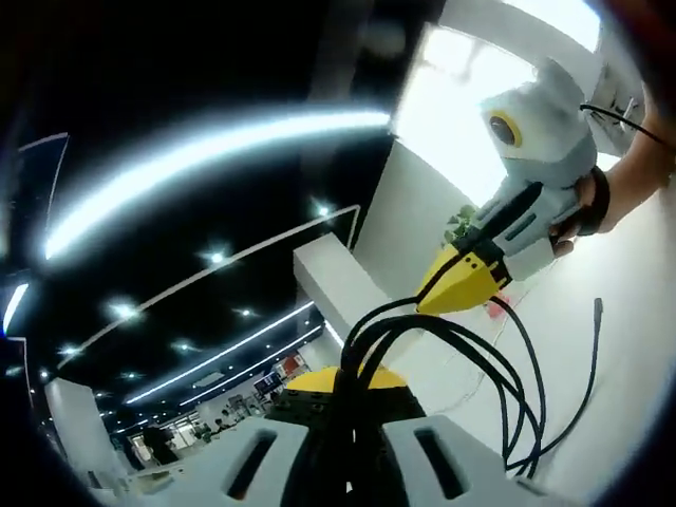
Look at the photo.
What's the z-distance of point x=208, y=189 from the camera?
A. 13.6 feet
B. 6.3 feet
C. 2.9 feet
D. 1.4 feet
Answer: B
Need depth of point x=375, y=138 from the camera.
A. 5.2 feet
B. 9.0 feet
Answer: B
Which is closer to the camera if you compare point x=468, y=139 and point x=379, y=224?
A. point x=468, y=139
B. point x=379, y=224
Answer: A
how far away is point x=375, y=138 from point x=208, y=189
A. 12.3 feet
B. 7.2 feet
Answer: B
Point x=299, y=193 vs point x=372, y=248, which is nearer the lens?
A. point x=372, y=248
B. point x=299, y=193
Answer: B
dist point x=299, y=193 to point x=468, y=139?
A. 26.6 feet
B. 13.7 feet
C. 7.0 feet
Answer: C
